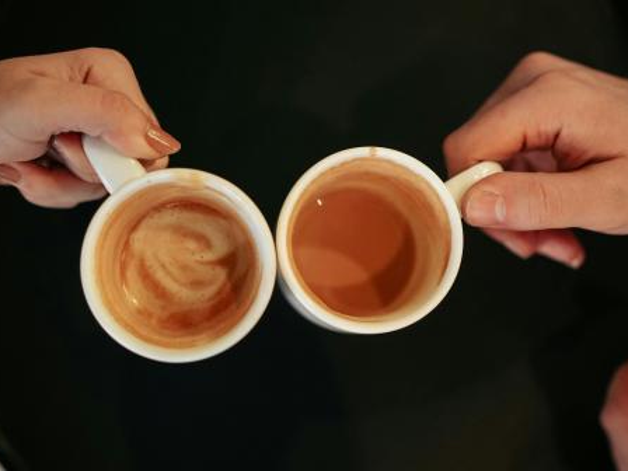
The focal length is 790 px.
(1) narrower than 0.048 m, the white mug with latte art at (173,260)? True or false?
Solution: False
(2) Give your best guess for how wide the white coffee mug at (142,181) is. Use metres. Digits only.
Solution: 0.076
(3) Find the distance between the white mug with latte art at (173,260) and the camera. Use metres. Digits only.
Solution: 0.367
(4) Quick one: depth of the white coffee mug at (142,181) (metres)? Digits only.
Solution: 0.313
